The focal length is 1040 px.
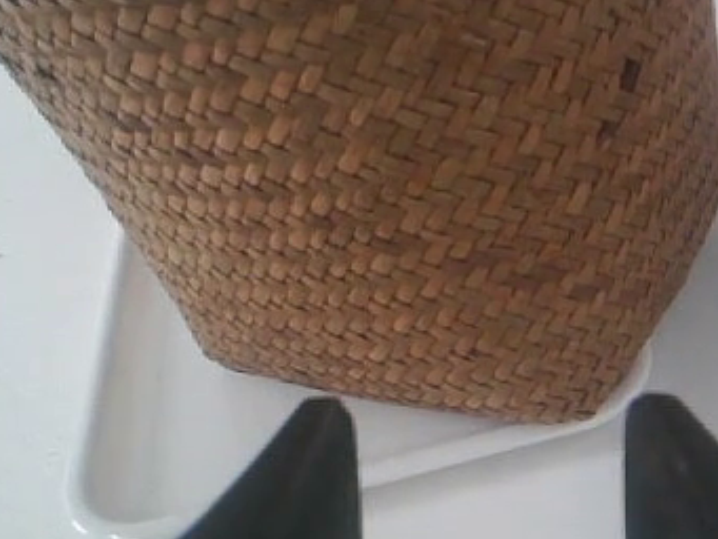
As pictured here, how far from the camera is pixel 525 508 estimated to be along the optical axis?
1.006ft

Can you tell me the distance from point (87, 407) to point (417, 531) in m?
0.14

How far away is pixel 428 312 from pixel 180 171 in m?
0.08

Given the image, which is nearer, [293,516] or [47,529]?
[293,516]

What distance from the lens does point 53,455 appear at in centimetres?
37.2

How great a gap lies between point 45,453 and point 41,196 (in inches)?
7.12

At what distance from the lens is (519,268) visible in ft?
0.93

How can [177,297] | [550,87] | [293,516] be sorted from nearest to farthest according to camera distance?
[293,516] → [550,87] → [177,297]

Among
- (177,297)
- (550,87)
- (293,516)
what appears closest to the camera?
(293,516)

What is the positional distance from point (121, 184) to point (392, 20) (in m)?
0.10

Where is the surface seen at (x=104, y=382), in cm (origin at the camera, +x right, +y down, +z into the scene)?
(-9.1, 4.0, 39.5)

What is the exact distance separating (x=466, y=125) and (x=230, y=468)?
0.506 feet

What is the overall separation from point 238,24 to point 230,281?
9.6 cm

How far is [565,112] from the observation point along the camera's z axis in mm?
254

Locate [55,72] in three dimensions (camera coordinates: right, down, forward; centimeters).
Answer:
(-7.3, -4.8, 26.2)

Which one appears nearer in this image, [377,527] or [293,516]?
[293,516]

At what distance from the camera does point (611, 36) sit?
248 mm

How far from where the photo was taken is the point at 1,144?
0.58 metres

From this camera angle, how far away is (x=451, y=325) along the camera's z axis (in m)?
0.30

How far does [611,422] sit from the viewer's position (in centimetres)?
32.5

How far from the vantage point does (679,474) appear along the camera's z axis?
95 millimetres

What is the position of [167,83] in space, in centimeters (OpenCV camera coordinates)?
(-4.5, -4.4, 24.8)

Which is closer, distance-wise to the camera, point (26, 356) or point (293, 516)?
point (293, 516)
